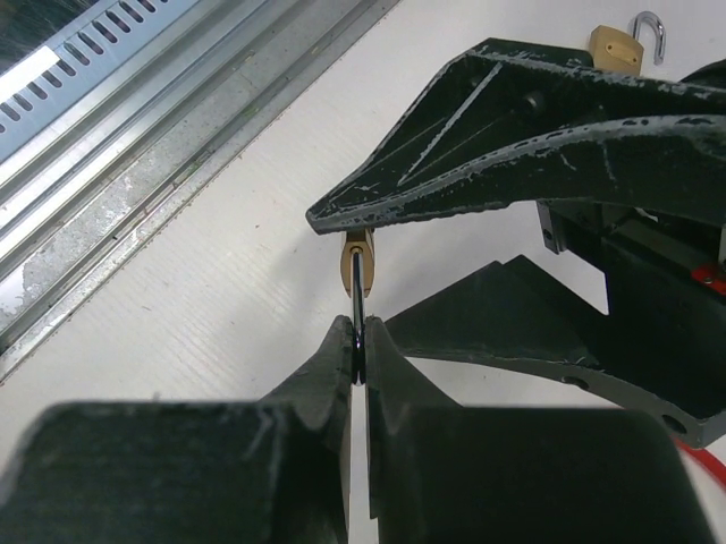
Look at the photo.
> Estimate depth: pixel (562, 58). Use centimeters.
Approximately 12 cm.
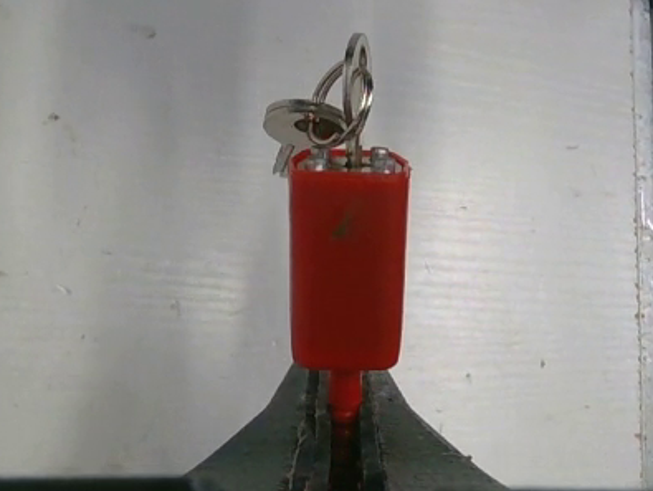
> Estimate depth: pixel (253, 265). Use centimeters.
Approximately 22 cm.
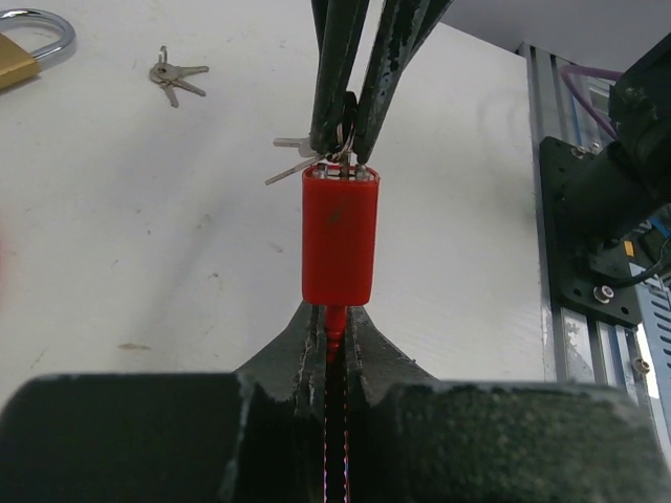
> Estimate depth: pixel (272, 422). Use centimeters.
Approximately 5 cm.
